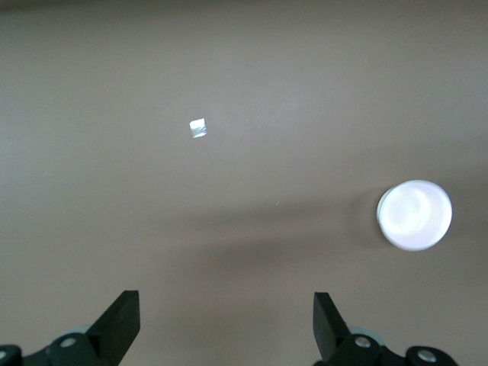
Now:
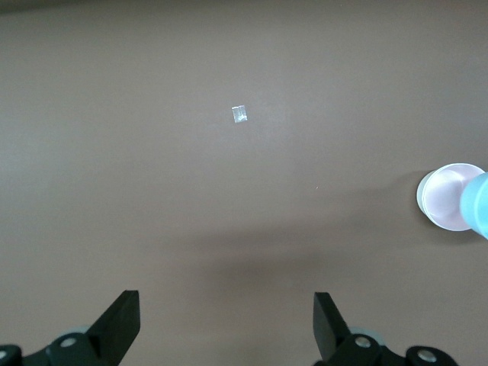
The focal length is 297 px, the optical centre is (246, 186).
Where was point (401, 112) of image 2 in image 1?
[362, 126]
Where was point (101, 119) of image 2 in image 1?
[56, 134]
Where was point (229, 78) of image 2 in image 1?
[186, 91]
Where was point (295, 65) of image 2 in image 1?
[254, 77]
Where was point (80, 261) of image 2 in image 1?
[41, 277]
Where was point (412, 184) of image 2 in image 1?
[373, 199]
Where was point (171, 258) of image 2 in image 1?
[133, 274]
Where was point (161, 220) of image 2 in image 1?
[121, 236]
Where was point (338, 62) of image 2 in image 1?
[297, 75]
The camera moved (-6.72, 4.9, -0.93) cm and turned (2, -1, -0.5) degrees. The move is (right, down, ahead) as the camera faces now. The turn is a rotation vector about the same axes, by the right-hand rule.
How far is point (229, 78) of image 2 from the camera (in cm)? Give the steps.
In image 1: (186, 91)
Lens distortion: small
Corrected for the turn = (186, 91) rotated by (-2, 1, 0.5) degrees = (193, 102)
Parallax in x = 193 - 229 = -36 px
Pixels from centre = 193 - 246 = -53 px
Depth = (focal length × move right - pixels from centre × move ahead) / parallax = (297 × (-6.72) - (-53) × (-0.93)) / (-36) = (-1995.84 - 49.29) / (-36) = -2045.13 / (-36) = 56.8 cm
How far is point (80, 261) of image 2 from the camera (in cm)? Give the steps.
In image 1: (41, 277)
Lens distortion: small
Corrected for the turn = (41, 277) rotated by (-2, 1, 0.5) degrees = (45, 286)
Parallax in x = 45 - 80 = -35 px
Pixels from centre = 45 - 246 = -201 px
Depth = (focal length × move right - pixels from centre × move ahead) / parallax = (297 × (-6.72) - (-201) × (-0.93)) / (-35) = (-1995.84 - 186.93) / (-35) = -2182.77 / (-35) = 62.4 cm
